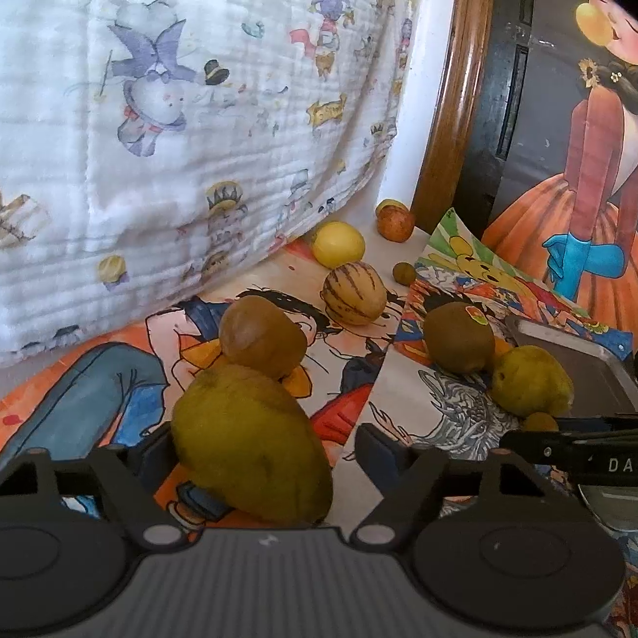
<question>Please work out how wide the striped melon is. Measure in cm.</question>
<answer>4.8</answer>
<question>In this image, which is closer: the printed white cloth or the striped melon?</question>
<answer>printed white cloth</answer>
